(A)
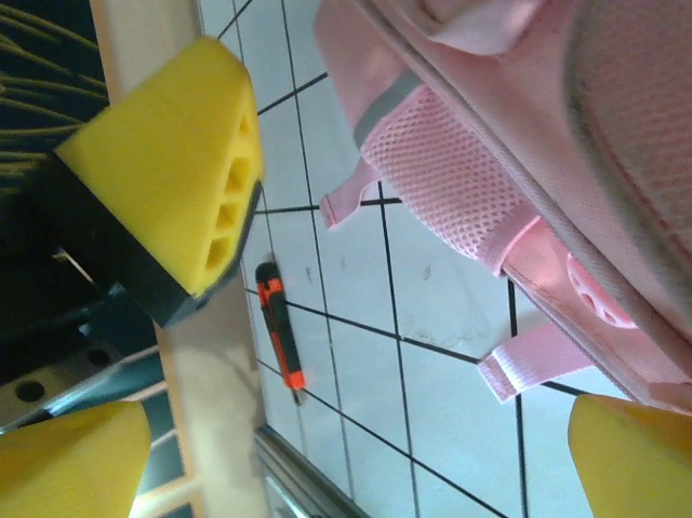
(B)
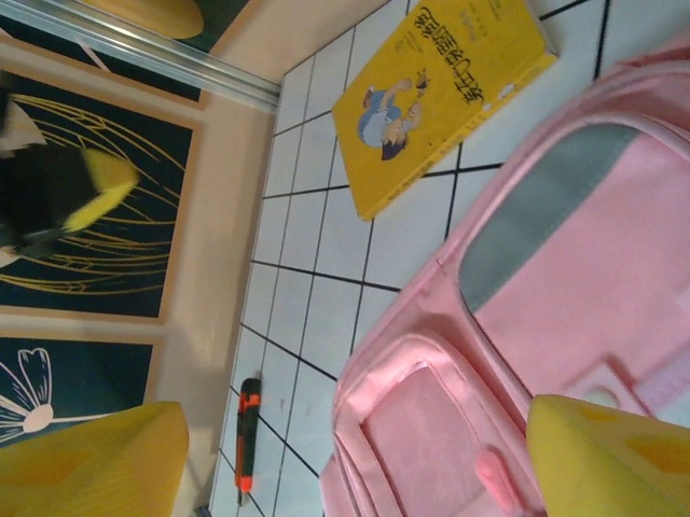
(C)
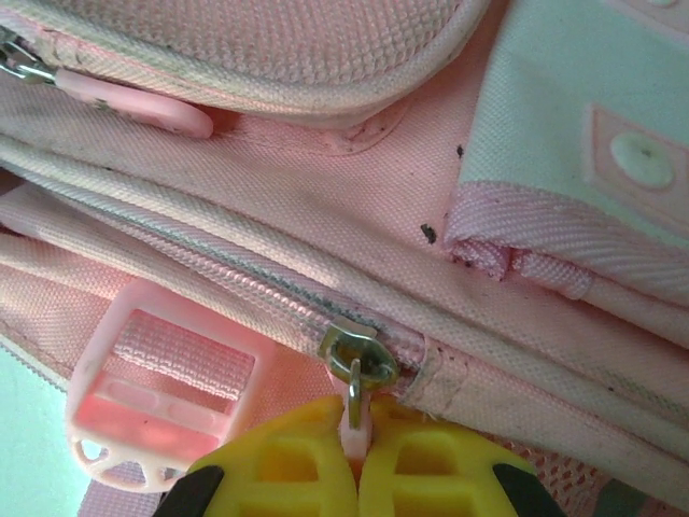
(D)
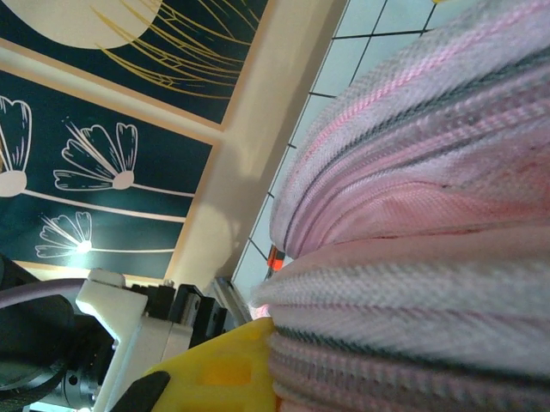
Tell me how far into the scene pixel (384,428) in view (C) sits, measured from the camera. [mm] 75mm.
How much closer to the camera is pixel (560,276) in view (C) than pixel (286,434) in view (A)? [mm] 473mm.
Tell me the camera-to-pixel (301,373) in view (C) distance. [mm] 95mm.
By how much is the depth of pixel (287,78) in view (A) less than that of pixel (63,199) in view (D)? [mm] 207mm.
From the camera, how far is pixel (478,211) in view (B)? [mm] 236mm.
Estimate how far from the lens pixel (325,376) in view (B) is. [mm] 443mm.
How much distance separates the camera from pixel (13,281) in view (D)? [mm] 169mm.
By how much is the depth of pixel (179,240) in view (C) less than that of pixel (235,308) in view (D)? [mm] 578mm.
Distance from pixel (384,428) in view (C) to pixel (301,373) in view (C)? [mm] 26mm.
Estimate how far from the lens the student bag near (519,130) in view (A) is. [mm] 129mm.
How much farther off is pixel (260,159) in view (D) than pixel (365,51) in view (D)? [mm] 199mm.
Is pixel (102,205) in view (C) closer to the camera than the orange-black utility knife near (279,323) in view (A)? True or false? True.
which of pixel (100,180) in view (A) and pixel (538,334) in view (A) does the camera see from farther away Pixel (538,334) in view (A).
